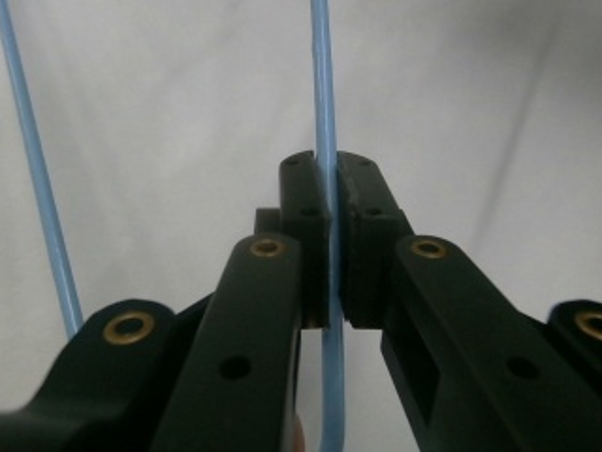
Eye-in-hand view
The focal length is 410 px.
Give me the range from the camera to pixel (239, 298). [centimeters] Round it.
7
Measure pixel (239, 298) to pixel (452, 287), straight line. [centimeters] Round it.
4
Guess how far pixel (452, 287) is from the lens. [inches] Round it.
3
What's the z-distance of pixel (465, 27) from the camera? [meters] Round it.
0.21
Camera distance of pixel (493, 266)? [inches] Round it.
7
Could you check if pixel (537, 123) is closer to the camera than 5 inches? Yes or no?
No.
